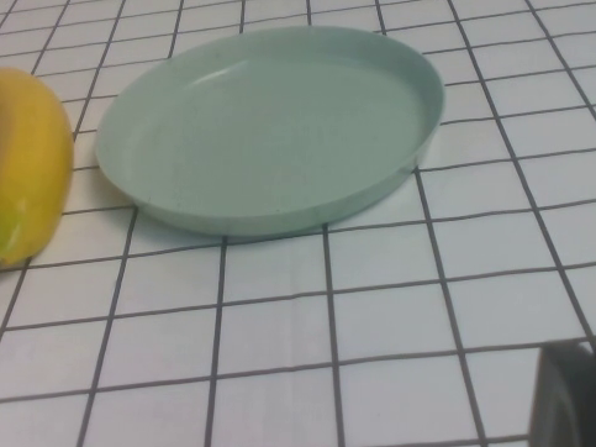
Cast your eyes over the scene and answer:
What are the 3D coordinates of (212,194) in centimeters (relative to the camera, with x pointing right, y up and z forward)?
(-4.1, 1.4, 35.8)

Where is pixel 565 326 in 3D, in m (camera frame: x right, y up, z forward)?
(0.099, -0.038, 0.273)

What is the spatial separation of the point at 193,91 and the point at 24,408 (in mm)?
216

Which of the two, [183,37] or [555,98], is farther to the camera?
[183,37]

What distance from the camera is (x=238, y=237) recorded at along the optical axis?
0.336 metres

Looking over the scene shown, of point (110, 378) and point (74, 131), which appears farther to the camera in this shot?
point (74, 131)

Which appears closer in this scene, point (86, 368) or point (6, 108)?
point (86, 368)

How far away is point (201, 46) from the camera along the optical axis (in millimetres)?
445

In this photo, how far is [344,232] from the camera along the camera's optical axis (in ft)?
1.081

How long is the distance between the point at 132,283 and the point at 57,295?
3.3 cm

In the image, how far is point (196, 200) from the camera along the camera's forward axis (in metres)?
0.356

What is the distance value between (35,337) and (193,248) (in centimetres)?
7.6

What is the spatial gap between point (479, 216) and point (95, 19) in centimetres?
33.9

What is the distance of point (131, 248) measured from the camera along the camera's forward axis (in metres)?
0.341

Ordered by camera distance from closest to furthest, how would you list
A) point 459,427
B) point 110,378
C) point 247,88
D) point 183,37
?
point 459,427 < point 110,378 < point 247,88 < point 183,37

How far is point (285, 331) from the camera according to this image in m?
0.290

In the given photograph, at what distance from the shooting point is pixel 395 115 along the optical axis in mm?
386

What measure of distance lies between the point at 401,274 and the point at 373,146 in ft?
0.287

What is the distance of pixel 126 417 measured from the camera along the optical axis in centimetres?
26.9

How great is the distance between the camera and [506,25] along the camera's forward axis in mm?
450

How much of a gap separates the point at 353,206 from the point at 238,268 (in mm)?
58

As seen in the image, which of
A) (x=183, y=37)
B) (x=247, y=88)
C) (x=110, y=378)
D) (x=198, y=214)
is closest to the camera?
(x=110, y=378)

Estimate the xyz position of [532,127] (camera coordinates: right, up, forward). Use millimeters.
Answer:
(115, 47, 369)
